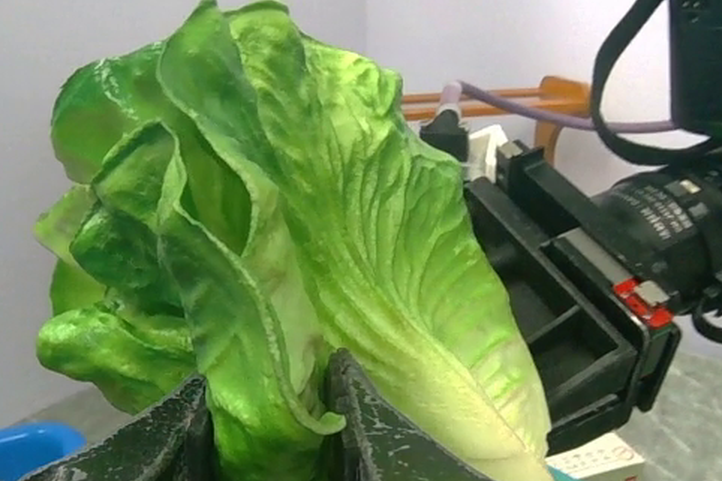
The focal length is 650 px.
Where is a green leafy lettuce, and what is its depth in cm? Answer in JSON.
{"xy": [255, 230], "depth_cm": 12.1}
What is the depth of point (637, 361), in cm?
20.5
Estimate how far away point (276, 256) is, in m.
0.124
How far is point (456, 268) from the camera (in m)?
0.172
